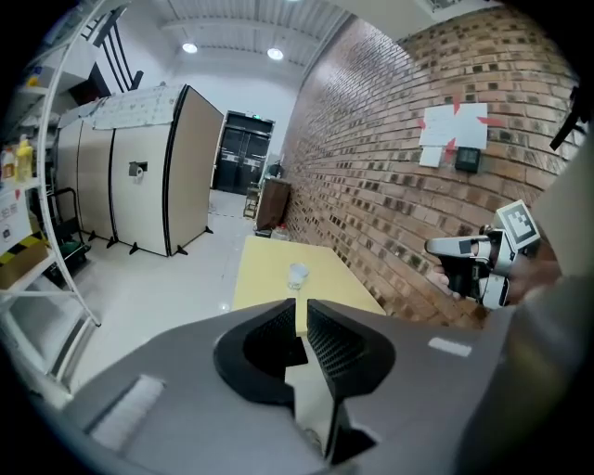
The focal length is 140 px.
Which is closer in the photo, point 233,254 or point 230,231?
point 233,254

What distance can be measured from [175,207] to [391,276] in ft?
6.38

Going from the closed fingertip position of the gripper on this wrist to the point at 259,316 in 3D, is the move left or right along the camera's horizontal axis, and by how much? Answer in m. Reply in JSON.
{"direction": "left", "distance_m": 0.034}

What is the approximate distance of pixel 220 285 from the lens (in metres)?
1.25

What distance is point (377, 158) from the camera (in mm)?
700

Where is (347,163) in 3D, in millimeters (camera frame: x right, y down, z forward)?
(373, -532, 973)

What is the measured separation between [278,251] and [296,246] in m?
0.16

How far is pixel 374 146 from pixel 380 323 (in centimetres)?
98.1

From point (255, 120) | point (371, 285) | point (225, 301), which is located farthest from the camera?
point (255, 120)

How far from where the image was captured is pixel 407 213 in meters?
0.51

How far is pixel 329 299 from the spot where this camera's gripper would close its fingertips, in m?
0.49

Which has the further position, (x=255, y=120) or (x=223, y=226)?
(x=255, y=120)

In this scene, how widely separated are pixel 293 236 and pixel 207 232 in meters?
1.47

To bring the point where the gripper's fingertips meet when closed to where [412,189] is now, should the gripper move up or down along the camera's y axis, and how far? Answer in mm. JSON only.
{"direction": "up", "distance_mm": 243}

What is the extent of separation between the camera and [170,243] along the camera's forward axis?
1254 mm

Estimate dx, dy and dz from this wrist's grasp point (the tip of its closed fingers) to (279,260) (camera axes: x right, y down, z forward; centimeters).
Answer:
(-10.3, 8.2, 58.0)

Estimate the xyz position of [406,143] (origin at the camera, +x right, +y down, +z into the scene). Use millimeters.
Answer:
(528, -440, 510)

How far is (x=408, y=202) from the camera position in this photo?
20.05 inches

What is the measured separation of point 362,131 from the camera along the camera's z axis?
0.83 meters

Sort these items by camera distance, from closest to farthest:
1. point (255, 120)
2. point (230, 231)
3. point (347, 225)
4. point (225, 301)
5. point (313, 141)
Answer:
point (347, 225), point (225, 301), point (313, 141), point (230, 231), point (255, 120)

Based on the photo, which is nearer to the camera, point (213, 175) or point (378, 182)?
point (378, 182)

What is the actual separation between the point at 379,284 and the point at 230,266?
154.7 cm

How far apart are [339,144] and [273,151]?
4788 mm

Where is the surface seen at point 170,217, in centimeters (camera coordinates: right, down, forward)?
(-136.7, -16.8, 117.8)

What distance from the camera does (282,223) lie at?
2.52 meters

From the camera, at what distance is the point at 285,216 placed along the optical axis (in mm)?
2527

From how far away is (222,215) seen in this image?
295.8cm
